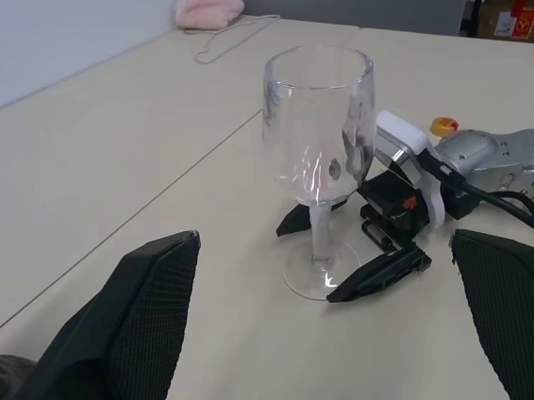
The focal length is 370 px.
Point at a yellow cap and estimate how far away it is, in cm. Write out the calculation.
Position in the image: (442, 125)
Edges: (431, 127), (458, 127)
Size in pixels = 458 − 431 = 27 px
Actual size ≈ 3.4 cm
Distance = focal length × actual size / size in pixels = 370 × 3.4 / 27 = 46.6 cm
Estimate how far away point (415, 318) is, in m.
0.270
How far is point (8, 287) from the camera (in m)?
0.313
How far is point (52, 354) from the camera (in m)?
0.058
